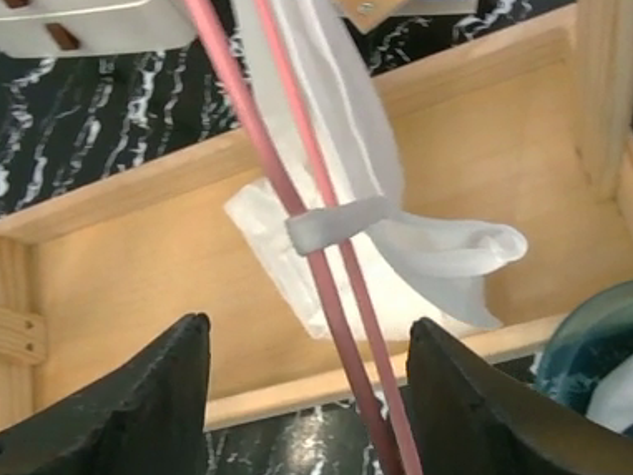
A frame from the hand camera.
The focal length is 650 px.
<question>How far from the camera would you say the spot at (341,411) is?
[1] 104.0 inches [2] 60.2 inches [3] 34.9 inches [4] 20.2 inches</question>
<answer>[4]</answer>
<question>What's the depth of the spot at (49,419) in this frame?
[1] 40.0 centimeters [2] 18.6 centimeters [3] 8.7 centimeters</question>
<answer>[3]</answer>
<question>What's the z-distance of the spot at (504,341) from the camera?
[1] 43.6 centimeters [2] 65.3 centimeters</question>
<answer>[1]</answer>
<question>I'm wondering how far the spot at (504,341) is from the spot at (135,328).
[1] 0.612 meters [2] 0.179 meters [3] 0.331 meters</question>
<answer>[3]</answer>
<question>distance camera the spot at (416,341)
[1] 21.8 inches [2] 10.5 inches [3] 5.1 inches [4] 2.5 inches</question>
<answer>[3]</answer>
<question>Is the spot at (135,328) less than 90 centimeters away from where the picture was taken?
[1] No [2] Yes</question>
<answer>[2]</answer>
